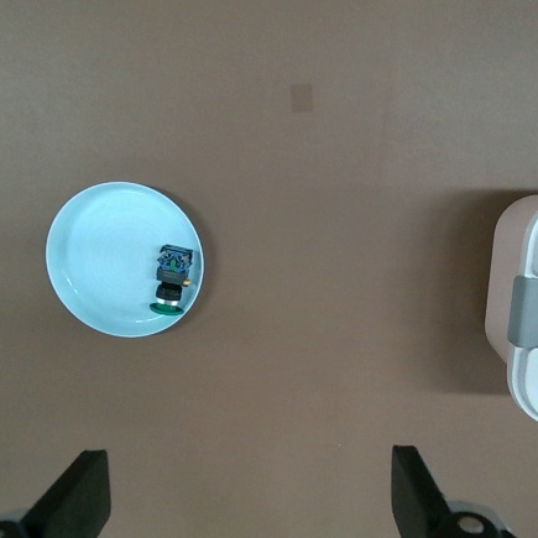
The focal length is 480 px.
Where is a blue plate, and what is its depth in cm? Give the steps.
Position in the image: (108, 235)
Edge pixels: (114, 334), (135, 184)
Size in pixels = √((135 − 114)² + (334 − 184)²) = 151 px
True size ≈ 18.2 cm
Distance from the camera = focal length × true size / size in pixels = 480 × 18.2 / 151 = 57.9 cm
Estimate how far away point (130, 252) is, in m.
0.57
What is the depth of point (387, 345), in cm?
59.5
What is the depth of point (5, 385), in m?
0.62
